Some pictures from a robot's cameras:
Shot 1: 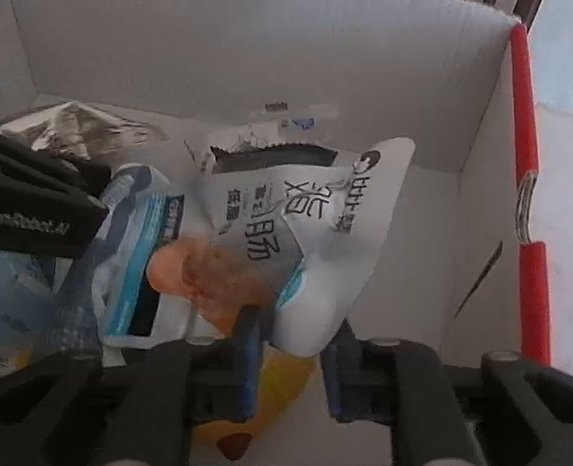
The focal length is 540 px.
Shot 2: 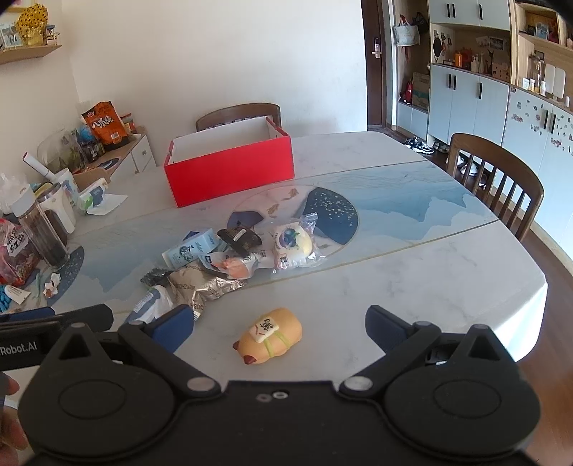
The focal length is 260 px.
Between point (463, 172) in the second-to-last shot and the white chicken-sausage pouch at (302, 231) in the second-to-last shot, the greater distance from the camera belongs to point (463, 172) in the second-to-last shot.
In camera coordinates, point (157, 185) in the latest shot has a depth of twenty-seven inches.
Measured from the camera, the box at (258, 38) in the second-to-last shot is ten inches away.
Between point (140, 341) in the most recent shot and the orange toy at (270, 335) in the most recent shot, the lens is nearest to point (140, 341) in the most recent shot.
